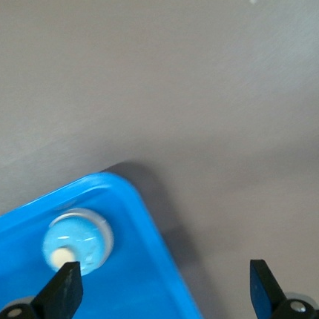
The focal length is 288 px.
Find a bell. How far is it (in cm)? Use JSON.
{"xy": [79, 239], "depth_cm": 25.7}
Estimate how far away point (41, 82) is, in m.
0.273
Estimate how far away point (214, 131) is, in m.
0.268
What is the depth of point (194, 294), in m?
0.299
